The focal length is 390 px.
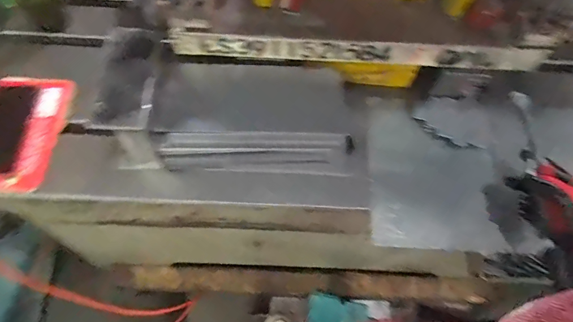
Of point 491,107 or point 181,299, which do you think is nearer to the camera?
point 491,107

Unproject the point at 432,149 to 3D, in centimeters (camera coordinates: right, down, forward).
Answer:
(24.4, -1.9, 65.1)

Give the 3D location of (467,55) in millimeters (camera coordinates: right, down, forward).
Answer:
(281, -163, 596)

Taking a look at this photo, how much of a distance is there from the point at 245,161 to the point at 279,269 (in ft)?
2.46

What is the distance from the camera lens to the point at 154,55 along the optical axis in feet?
1.88

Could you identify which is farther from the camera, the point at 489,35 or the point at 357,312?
the point at 357,312

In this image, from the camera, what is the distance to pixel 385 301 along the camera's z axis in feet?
4.27

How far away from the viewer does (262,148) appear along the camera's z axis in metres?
0.59

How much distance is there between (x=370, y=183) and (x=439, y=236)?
0.13 metres

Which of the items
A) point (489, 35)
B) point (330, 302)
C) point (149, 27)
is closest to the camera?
point (149, 27)

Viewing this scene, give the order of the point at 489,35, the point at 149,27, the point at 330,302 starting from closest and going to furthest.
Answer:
the point at 149,27, the point at 489,35, the point at 330,302

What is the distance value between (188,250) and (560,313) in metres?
1.08

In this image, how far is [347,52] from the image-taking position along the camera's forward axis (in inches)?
23.67

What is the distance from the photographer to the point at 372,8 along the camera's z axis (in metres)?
0.65

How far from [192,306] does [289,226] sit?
75.0 centimetres

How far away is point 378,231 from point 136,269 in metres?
0.95

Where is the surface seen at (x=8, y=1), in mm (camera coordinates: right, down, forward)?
(-482, -276, 672)

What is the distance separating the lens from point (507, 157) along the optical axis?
0.63m

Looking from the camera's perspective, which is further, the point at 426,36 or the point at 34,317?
the point at 34,317

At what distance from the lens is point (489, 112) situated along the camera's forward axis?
0.68m

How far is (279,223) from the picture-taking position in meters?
0.68

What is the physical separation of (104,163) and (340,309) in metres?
0.87

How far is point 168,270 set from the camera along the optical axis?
126.8 cm
